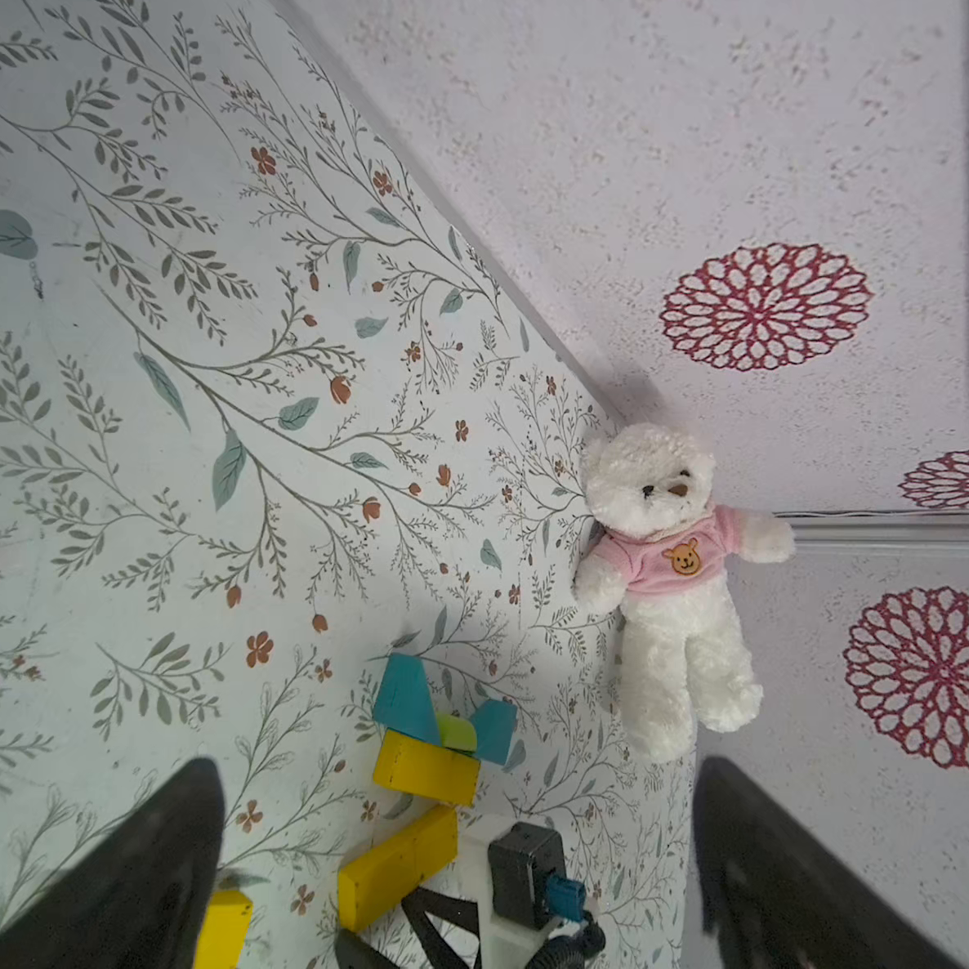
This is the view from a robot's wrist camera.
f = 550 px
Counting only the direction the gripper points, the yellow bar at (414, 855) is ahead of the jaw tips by 14.6 cm.
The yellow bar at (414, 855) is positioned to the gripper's left.
